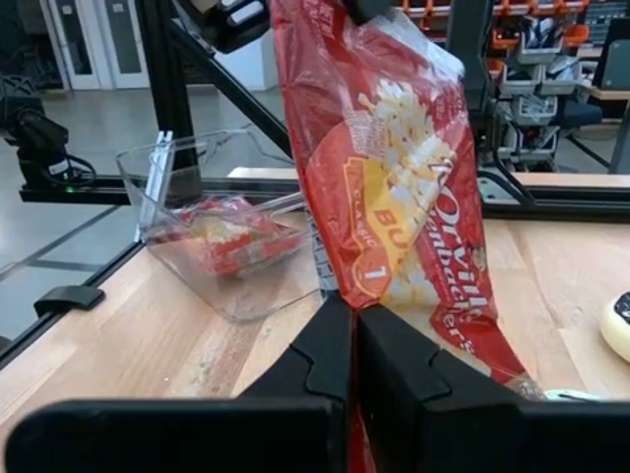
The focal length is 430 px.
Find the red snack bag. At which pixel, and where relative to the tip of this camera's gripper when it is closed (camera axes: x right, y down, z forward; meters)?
[391, 185], offset (0.013, -0.033, 0.008)

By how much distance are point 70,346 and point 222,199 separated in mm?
272

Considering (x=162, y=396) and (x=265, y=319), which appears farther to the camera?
(x=265, y=319)

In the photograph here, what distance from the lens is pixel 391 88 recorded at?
12.5 cm

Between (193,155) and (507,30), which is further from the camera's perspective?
(507,30)

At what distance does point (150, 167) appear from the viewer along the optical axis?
518mm

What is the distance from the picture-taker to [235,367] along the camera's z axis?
31.0cm

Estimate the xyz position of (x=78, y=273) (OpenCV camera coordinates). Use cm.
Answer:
(-114.1, 18.0, 199.6)

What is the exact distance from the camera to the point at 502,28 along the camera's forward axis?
1799 mm

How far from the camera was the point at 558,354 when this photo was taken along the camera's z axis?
0.309 metres

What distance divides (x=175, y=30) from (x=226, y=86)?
0.272ft

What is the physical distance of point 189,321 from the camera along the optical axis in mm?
361

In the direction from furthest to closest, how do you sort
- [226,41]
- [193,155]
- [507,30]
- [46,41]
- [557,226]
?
1. [46,41]
2. [507,30]
3. [193,155]
4. [557,226]
5. [226,41]

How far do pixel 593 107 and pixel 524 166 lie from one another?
830 mm

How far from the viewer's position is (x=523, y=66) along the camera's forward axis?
1.795 m

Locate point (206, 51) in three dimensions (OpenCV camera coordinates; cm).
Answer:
(-13.0, -22.1, 50.2)

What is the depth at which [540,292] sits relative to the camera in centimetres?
37.8

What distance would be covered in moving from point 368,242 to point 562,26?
2.088 meters
